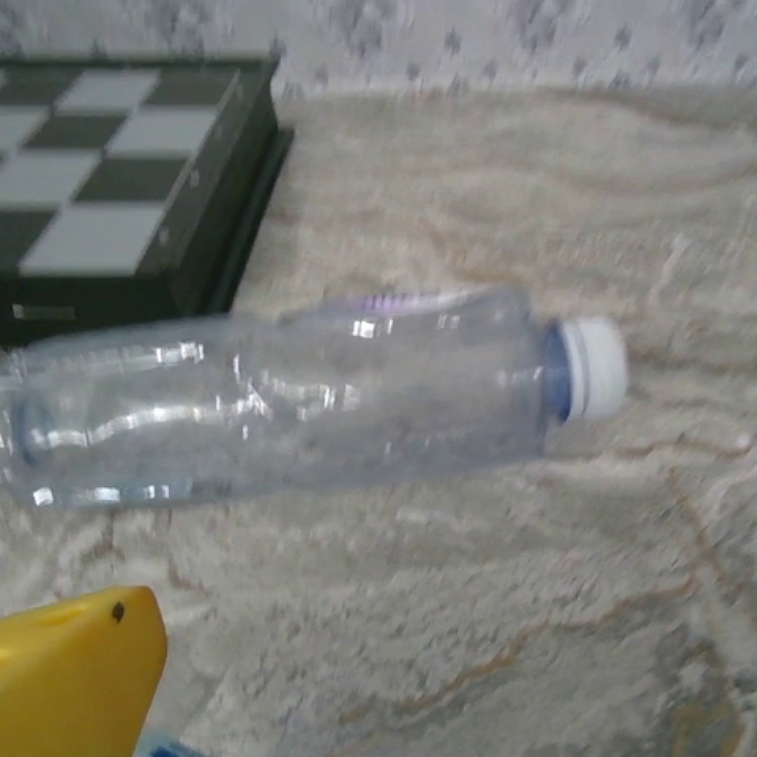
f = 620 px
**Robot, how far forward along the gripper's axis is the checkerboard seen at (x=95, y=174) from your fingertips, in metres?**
0.199 metres.

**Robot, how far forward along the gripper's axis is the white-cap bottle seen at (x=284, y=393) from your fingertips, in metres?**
0.087 metres.

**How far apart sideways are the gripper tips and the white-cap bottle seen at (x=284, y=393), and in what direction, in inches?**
Left by 2.0 inches.

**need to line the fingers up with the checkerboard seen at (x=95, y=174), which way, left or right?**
Left.

